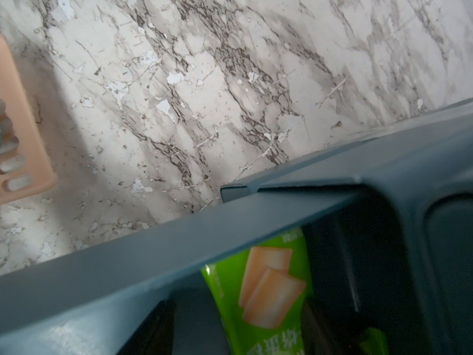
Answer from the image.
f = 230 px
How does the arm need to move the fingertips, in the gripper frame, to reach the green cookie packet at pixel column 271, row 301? Move 0.6 in right, 0.2 in up and 0.1 in forward.
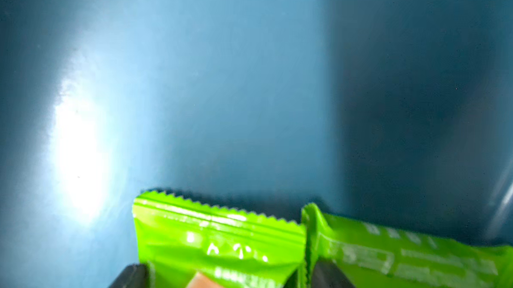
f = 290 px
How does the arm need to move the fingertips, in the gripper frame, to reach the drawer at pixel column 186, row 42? Move 0.5 in left, 2.7 in up and 1.0 in forward.
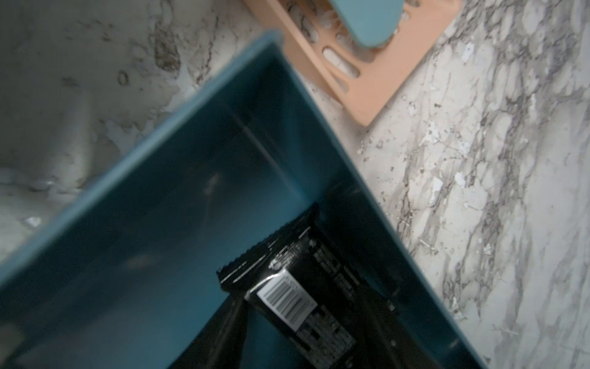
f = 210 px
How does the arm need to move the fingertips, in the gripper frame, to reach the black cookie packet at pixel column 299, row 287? Move 0.0 in right, 0.4 in up and 0.0 in back.
